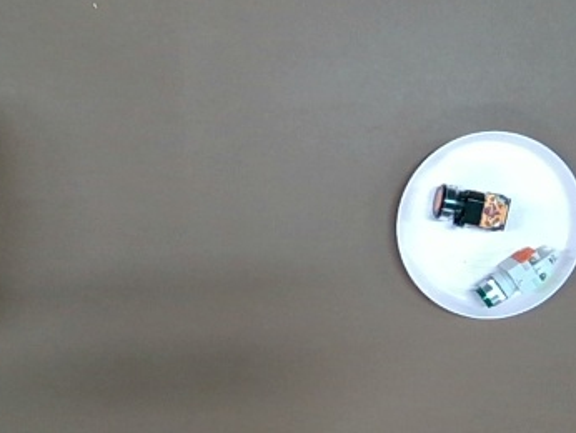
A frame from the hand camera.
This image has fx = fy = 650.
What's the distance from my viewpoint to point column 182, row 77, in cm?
Point column 182, row 77 sits about 64.8 cm away.
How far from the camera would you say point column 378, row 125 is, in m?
Looks like 0.643 m.
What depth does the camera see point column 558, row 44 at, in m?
About 0.628 m from the camera.
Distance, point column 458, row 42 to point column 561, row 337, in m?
About 0.316 m apart.
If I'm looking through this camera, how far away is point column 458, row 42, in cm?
Estimated at 63.3 cm.
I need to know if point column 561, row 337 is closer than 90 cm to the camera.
Yes.
